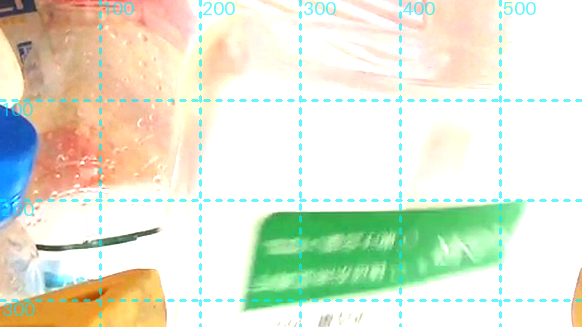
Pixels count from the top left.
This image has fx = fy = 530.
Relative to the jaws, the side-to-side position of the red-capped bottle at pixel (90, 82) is 9 centimeters left.
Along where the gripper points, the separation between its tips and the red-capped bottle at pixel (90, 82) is 9 centimeters.
